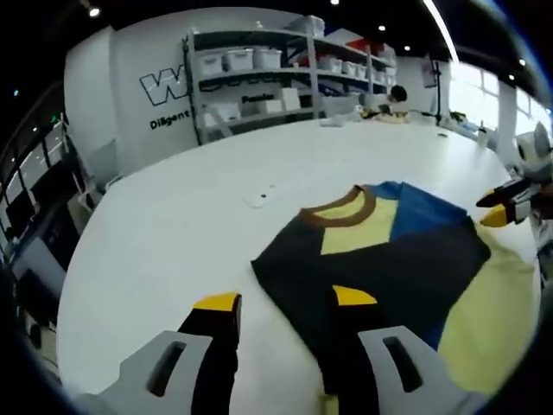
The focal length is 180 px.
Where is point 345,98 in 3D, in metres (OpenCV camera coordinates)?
(0.463, -0.770, 1.089)

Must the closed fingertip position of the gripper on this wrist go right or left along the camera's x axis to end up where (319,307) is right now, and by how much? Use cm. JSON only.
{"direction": "right", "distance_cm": 3.7}

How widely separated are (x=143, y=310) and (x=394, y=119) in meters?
1.42

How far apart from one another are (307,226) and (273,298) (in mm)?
107

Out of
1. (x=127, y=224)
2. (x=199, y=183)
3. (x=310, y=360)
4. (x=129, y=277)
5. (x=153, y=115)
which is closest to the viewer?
(x=310, y=360)

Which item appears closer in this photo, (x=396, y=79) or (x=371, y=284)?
(x=371, y=284)

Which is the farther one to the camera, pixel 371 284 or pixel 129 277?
pixel 129 277

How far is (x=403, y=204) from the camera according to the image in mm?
250

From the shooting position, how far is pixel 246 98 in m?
2.26

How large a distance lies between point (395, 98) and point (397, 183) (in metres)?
2.19

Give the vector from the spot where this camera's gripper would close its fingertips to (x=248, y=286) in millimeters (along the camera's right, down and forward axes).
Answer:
(-30, 31, 51)

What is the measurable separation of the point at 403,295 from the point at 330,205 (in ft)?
0.56

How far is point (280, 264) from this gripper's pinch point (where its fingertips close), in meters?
0.07

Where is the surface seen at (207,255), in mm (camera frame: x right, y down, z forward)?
(-92, 61, 215)

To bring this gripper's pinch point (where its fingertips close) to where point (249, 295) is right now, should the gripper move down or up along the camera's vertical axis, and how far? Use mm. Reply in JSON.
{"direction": "down", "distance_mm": 37}

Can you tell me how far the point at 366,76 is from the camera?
2476mm

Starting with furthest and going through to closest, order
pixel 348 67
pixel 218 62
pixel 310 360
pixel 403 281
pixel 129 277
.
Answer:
pixel 348 67 → pixel 218 62 → pixel 129 277 → pixel 403 281 → pixel 310 360

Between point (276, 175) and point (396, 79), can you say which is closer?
point (276, 175)

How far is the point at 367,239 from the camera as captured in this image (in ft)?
0.67

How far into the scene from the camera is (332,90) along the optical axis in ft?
9.67

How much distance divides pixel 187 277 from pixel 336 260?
6.77 inches

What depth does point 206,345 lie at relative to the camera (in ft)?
0.17

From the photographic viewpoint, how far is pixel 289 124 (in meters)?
0.91

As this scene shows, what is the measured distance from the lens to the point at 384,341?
0.05 metres

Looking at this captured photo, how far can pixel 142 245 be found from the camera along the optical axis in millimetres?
237

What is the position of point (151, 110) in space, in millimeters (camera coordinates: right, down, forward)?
(-1569, -1180, 1600)

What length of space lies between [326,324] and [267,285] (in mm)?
70
